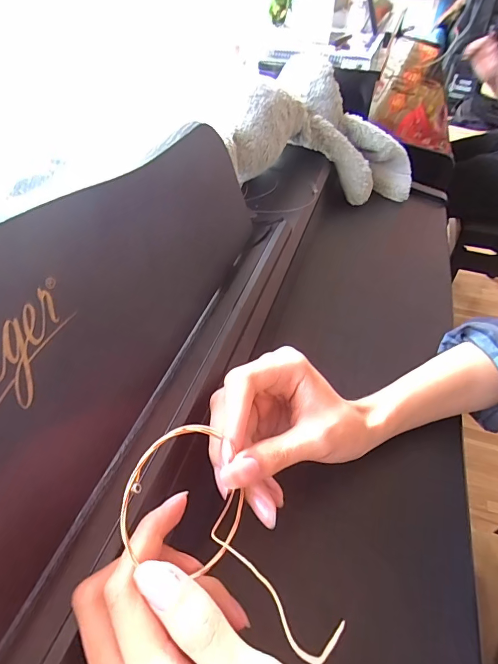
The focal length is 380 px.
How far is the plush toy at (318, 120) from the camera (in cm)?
53.9
